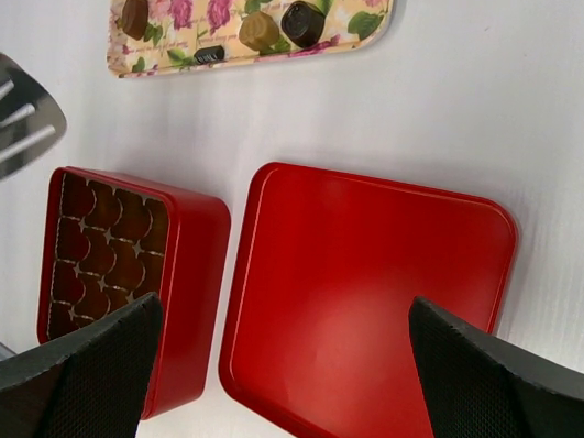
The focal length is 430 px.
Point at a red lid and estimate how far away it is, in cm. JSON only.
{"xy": [340, 249], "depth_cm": 29.0}
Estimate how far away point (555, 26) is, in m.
0.215
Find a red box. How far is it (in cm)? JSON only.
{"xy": [128, 237], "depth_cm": 35.8}
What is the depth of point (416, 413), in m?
0.263
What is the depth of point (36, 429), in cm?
7.6
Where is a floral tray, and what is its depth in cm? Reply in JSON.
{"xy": [188, 20], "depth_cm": 36.5}
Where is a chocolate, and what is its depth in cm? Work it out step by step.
Location: (304, 20)
Edge pixels: (286, 12), (321, 35)
Apparent size = √((321 - 286)² + (35 - 12)²) = 42 px
Real size ≈ 2.9 cm
Distance from the camera = focal length · real size / apparent size = 430 · 2.9 / 42 = 29.7 cm
